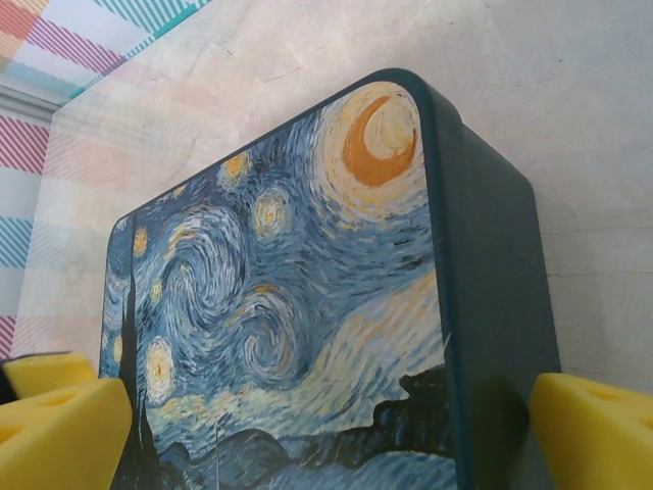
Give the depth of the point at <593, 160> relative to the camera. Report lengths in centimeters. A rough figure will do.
12 centimetres

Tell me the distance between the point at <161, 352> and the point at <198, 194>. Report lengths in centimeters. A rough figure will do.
6 centimetres

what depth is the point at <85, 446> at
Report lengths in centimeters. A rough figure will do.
8 centimetres

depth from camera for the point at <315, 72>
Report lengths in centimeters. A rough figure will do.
22 centimetres

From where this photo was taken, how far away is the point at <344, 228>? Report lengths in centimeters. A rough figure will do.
9 centimetres

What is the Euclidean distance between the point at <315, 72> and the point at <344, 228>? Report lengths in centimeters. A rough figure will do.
16 centimetres

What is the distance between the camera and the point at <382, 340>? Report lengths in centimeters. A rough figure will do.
8 centimetres

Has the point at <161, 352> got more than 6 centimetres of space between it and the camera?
yep

